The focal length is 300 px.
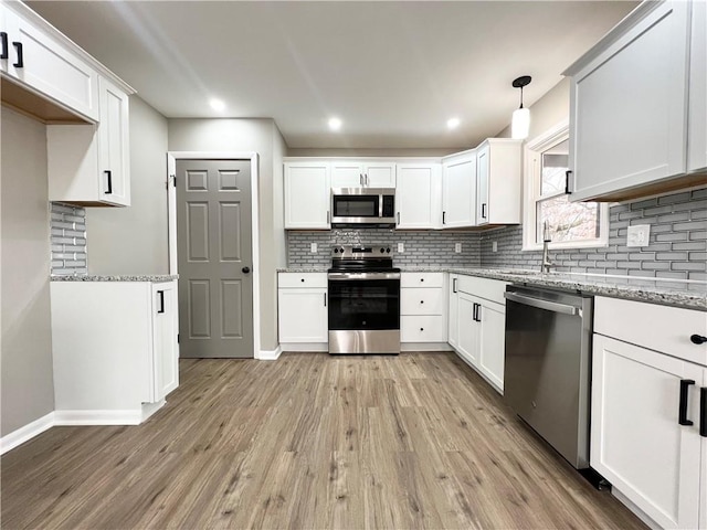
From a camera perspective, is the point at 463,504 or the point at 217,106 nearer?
the point at 463,504

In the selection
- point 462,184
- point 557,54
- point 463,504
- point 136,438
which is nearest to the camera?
point 463,504

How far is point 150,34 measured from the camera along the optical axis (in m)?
1.91

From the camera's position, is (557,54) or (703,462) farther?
(557,54)

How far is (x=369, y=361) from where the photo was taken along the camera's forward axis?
3059 mm

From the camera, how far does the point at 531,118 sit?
2.81m

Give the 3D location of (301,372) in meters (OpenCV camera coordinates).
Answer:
(-0.48, 0.98, 2.76)

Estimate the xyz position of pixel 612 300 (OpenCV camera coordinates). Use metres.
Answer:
(1.06, 0.15, 1.23)

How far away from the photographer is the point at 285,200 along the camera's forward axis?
353 centimetres

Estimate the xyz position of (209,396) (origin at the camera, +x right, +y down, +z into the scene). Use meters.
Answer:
(-1.09, 0.99, 2.27)

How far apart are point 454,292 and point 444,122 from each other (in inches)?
69.6

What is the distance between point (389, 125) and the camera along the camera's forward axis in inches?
126

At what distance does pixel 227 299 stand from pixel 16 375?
157 centimetres

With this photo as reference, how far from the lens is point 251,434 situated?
178 centimetres

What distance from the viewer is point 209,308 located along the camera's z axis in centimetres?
312

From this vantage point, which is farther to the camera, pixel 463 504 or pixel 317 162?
pixel 317 162

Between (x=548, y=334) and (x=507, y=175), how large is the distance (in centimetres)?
196

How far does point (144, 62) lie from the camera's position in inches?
85.7

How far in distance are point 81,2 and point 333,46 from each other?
1.41 metres

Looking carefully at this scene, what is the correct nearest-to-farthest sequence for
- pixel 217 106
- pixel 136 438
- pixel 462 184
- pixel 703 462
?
pixel 703 462 → pixel 136 438 → pixel 217 106 → pixel 462 184

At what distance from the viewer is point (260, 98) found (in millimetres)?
2678

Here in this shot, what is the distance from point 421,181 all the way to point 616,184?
2.26m

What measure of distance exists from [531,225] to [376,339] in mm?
1908
